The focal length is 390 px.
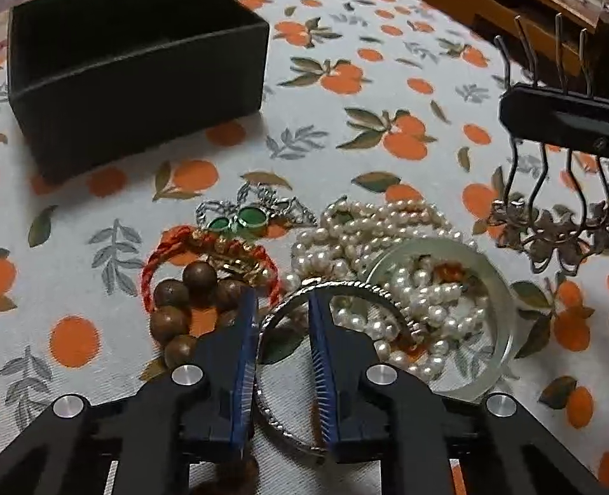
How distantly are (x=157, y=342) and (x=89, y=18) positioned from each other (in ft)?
0.72

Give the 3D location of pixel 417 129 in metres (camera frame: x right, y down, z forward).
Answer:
(0.072, -0.072, 0.230)

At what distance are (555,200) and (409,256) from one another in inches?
5.25

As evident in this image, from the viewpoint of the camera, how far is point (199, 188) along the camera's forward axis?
17.8cm

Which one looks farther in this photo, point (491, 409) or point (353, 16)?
point (353, 16)

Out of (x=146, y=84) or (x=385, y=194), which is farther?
(x=385, y=194)

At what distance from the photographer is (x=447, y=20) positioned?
364mm

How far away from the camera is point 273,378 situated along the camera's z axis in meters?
0.14

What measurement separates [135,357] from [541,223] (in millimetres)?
158

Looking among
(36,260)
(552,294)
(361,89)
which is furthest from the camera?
(361,89)

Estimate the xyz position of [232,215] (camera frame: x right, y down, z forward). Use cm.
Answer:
(-3.2, -1.4, 17.2)

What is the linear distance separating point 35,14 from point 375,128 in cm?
23.6

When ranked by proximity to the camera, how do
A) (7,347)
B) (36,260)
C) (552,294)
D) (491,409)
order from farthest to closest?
(552,294) > (36,260) > (7,347) > (491,409)

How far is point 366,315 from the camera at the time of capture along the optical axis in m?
0.14

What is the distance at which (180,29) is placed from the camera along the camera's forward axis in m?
0.24

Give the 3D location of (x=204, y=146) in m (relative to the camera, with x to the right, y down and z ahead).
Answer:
(-0.052, -0.052, 0.193)

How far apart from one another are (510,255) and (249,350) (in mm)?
154

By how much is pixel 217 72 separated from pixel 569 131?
0.514 feet

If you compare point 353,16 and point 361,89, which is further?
point 353,16

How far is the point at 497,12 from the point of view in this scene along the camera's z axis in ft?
3.21

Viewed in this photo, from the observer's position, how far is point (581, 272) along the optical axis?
0.614ft

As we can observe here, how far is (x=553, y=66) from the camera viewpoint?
95.7 cm

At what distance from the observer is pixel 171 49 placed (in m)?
0.15
